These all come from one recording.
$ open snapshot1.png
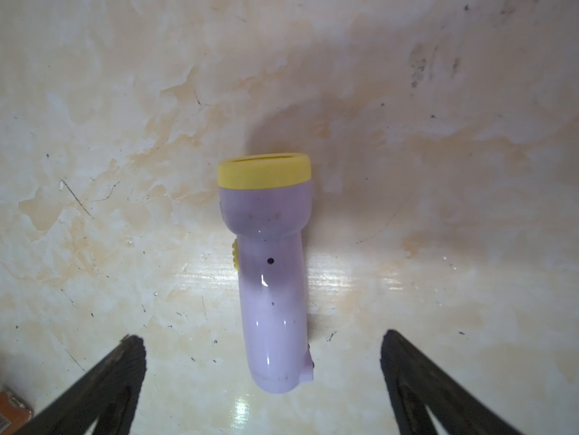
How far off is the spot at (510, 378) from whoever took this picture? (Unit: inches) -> 6.2
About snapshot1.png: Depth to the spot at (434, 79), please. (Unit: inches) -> 5.0
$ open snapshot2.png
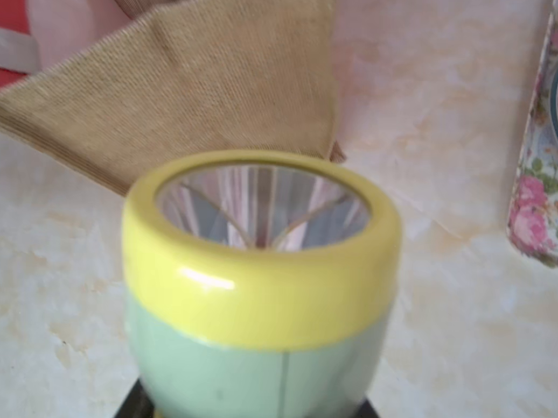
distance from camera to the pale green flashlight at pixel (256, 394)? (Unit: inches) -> 2.2
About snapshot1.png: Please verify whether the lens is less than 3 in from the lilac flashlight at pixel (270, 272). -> No
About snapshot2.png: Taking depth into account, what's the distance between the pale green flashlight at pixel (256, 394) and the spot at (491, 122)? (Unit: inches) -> 15.1
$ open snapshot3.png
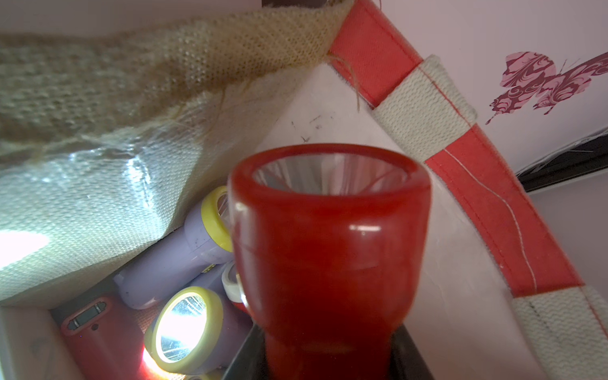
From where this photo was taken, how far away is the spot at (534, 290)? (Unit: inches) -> 5.2
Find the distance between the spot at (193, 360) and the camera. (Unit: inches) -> 6.6
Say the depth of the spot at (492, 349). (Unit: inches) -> 5.9
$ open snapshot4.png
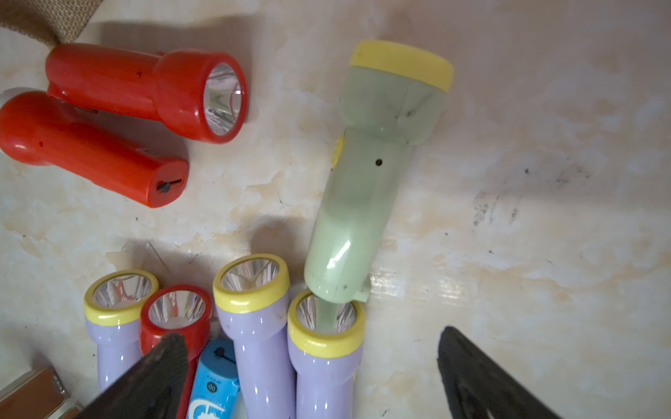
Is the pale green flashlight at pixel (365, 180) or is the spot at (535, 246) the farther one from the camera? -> spot at (535, 246)
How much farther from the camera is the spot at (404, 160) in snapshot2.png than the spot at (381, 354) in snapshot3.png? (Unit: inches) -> 11.9
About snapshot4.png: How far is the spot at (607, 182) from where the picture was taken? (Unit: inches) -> 5.6
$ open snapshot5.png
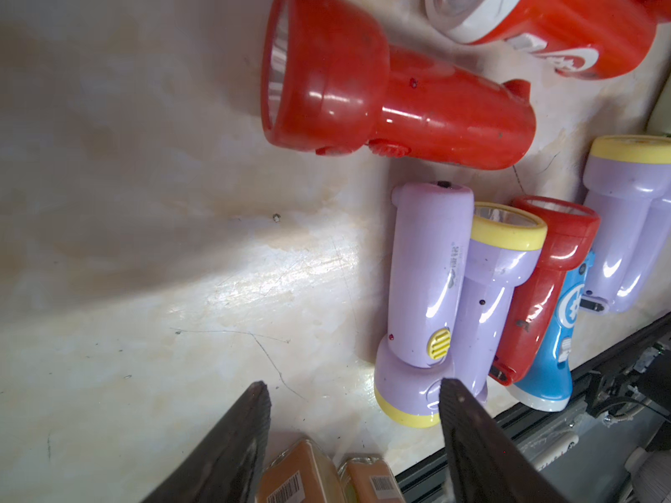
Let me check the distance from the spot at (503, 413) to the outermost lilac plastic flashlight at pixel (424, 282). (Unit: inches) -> 9.5
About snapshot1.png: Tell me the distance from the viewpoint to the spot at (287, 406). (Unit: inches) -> 7.1
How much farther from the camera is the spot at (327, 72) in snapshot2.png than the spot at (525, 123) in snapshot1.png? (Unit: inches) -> 4.3
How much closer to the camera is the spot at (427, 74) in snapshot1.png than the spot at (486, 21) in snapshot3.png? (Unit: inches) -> 4.4
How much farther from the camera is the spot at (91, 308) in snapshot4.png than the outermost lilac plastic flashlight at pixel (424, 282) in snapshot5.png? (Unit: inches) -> 1.4
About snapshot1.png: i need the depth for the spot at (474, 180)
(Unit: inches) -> 5.4
